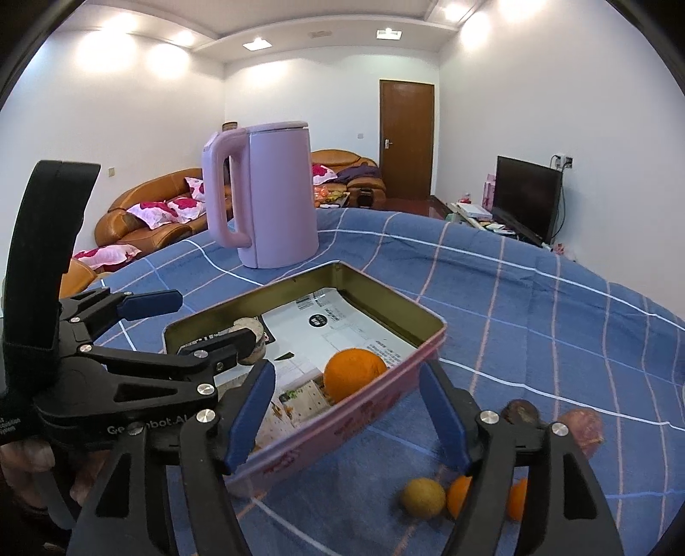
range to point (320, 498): 5.0 inches
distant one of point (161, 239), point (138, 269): point (161, 239)
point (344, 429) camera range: 5.9 inches
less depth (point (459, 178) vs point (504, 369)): point (504, 369)
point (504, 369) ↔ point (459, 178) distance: 132.0 inches
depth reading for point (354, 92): 126.2 inches
